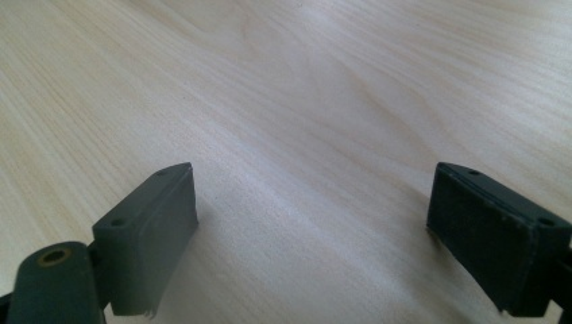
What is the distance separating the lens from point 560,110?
0.121 metres

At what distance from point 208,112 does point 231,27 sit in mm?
55

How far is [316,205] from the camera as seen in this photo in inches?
4.13

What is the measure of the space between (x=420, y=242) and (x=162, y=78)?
0.127m

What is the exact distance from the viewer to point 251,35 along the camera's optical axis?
14.8 cm

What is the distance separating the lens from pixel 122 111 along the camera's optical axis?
128 millimetres

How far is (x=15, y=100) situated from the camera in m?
0.133

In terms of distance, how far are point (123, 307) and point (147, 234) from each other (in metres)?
0.017

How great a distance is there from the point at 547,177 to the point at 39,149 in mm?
199

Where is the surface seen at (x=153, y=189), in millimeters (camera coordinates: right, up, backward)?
(-33, -7, -74)

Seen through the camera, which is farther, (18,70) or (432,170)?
(18,70)

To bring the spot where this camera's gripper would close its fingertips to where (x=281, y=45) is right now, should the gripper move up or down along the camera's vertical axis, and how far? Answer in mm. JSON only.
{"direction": "up", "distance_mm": 64}

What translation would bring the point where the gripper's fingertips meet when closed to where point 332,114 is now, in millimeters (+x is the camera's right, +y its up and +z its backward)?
(11, 27, -11)

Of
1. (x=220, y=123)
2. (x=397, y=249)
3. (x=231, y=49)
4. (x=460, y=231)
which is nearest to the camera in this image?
(x=460, y=231)

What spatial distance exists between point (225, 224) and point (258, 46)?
0.089 m

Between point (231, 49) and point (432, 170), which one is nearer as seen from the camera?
point (432, 170)

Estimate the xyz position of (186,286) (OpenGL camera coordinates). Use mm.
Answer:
(-32, -40, -93)

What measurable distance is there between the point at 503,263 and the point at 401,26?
0.125 metres

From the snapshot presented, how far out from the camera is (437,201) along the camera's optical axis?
8.4cm

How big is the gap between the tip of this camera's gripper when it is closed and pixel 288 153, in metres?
0.013

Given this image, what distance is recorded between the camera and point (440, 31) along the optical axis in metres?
0.145

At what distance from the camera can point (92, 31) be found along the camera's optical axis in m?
0.153

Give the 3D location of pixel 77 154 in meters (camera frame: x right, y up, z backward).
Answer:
(-0.084, 0.003, -0.118)

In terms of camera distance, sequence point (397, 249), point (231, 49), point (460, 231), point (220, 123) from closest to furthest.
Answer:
point (460, 231), point (397, 249), point (220, 123), point (231, 49)

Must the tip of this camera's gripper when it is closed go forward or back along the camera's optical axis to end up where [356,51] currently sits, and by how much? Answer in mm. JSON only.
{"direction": "forward", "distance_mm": 28}

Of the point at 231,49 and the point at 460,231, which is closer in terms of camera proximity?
the point at 460,231

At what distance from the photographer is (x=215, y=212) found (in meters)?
0.105
